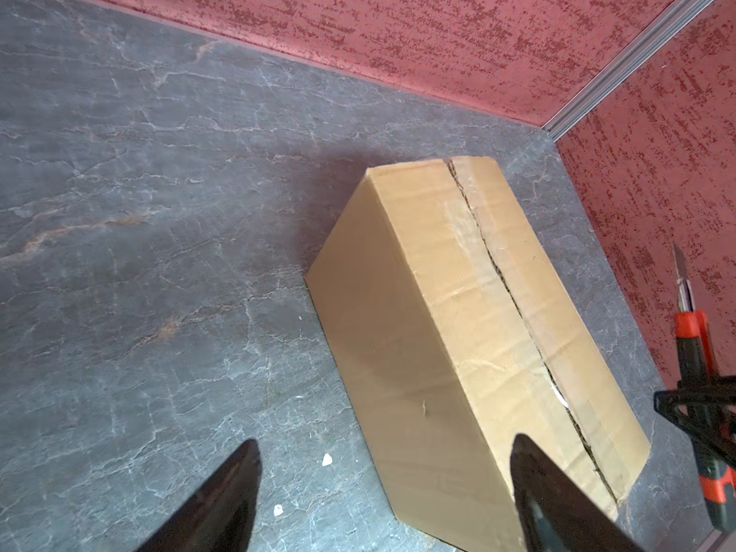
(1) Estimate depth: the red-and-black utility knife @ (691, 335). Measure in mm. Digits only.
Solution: 222
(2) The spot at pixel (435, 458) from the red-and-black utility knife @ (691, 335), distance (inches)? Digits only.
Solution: 8.3
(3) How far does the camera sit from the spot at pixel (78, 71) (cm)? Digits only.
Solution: 32.3
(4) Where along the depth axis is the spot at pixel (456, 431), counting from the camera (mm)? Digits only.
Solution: 179
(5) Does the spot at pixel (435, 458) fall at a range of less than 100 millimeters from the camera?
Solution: no
